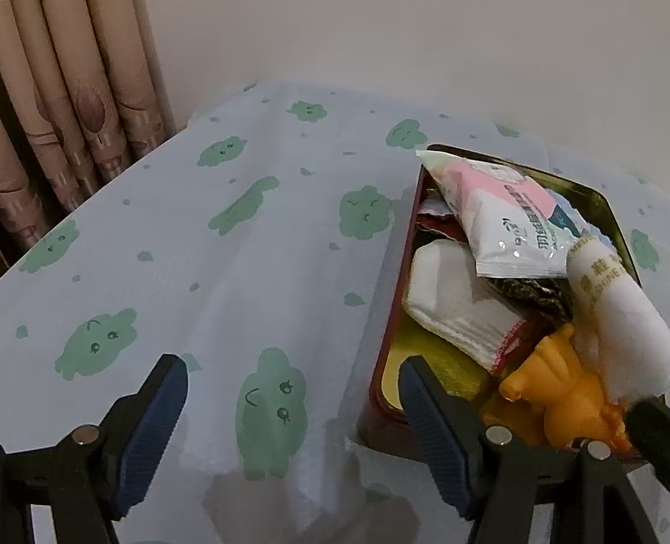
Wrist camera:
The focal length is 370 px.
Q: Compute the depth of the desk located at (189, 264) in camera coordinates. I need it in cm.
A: 25.3
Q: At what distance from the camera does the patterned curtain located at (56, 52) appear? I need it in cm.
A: 40.6
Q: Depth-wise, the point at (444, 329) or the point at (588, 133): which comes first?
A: point at (444, 329)
